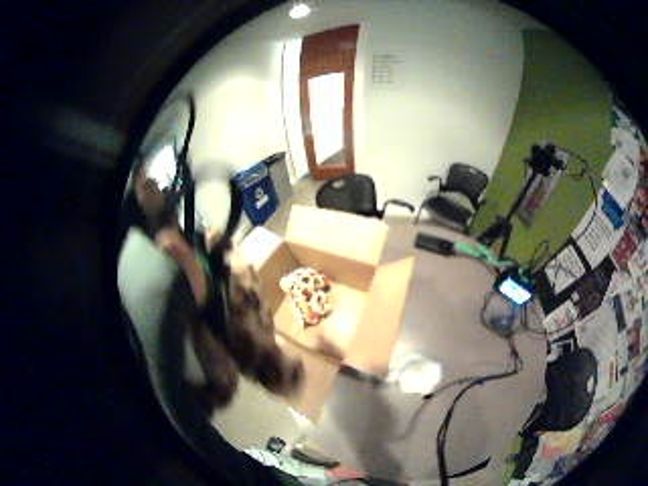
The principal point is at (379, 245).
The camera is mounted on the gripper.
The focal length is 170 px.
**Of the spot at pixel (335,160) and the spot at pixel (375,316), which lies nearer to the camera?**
spot at pixel (375,316)

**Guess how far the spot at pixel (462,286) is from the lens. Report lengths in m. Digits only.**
0.507

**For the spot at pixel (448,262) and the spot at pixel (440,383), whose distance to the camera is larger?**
spot at pixel (448,262)

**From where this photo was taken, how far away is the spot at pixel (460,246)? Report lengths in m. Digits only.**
0.608

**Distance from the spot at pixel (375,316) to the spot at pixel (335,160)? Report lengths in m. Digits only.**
1.836

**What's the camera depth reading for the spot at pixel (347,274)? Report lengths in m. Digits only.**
0.398

